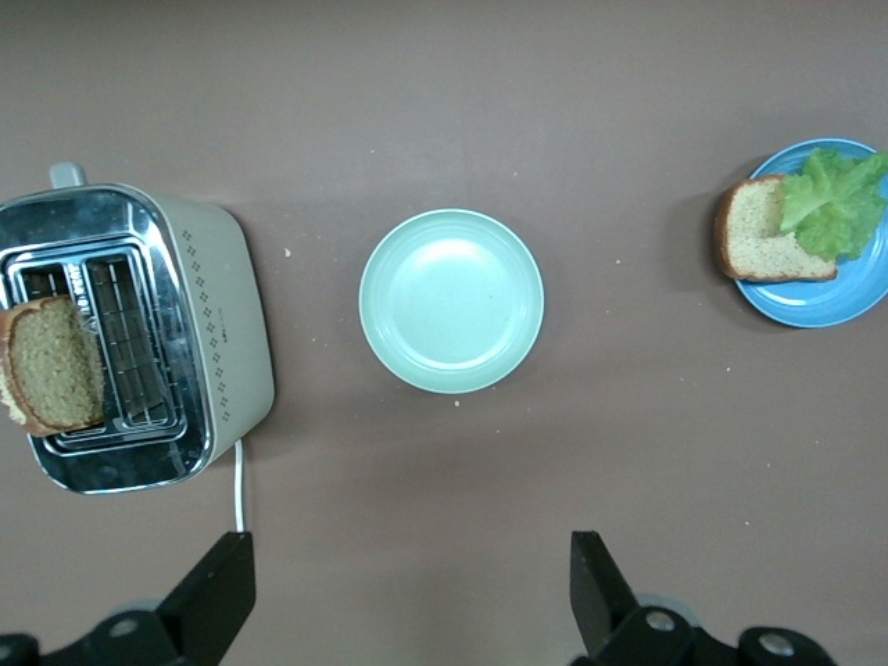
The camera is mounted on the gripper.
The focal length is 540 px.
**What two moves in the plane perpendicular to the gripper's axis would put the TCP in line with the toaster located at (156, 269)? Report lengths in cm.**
Shift 21.9 centimeters left and 9.4 centimeters up.

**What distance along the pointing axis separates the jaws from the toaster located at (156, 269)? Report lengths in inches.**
Approximately 10.3 inches.

